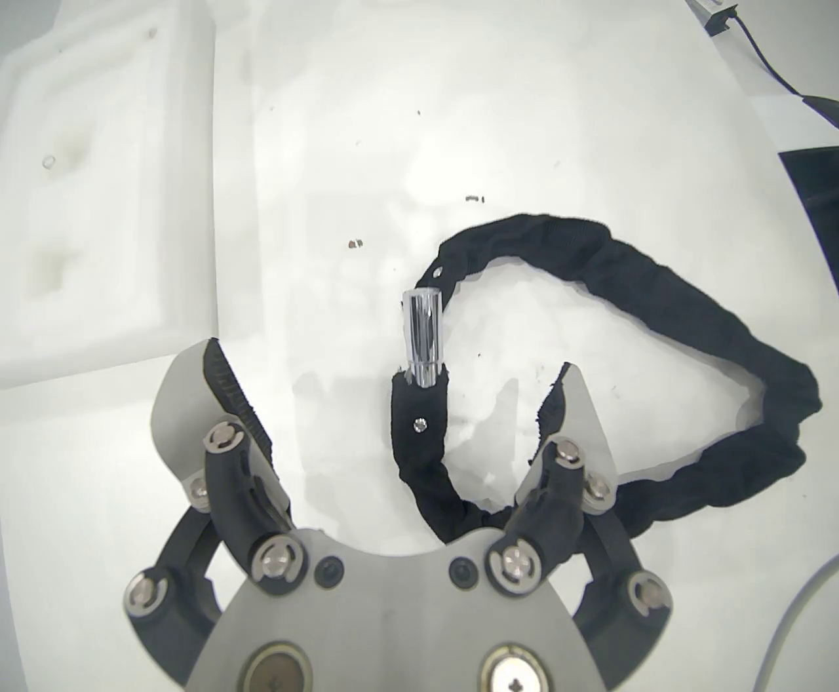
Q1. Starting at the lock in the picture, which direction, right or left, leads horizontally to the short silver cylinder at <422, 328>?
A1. Left

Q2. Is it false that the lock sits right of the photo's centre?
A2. No

